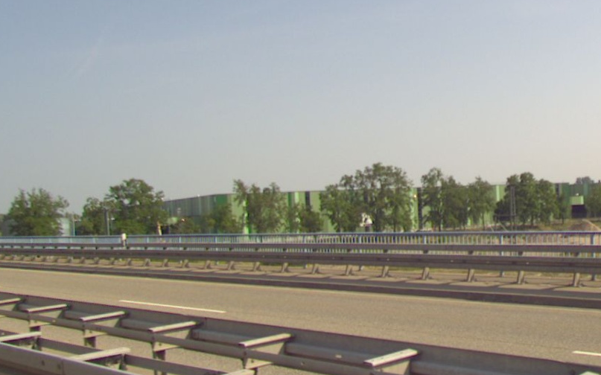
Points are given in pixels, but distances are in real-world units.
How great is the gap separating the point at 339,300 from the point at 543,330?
234 inches

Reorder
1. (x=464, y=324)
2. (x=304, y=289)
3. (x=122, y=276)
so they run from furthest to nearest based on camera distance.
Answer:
(x=122, y=276)
(x=304, y=289)
(x=464, y=324)

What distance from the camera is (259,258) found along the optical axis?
21.7 meters

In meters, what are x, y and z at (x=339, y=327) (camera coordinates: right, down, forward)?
(0.64, 2.16, 11.71)

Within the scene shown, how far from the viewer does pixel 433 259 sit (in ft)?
54.9

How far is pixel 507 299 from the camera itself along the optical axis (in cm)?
1434

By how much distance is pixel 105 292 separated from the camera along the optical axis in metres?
20.5

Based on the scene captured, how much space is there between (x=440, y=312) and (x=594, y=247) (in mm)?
3475

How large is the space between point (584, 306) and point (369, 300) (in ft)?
15.1

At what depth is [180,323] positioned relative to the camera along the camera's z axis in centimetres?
1330

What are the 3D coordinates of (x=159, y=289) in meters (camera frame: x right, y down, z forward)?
(-3.72, 2.68, 20.72)

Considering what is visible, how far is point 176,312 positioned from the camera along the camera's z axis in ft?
48.5

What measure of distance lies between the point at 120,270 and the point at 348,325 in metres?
16.8

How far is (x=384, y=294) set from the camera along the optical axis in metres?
16.6

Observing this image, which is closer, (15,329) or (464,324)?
(464,324)

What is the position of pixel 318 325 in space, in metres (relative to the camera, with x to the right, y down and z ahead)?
(0.30, 2.16, 11.93)

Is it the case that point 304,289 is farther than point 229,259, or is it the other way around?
point 229,259

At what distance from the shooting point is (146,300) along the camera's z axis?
17617 millimetres

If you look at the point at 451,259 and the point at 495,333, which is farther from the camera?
the point at 451,259

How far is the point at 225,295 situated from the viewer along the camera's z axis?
18.1 metres

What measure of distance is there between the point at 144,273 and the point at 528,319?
54.0 ft

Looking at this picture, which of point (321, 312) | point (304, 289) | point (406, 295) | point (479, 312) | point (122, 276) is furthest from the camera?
point (122, 276)

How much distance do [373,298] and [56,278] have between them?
577 inches
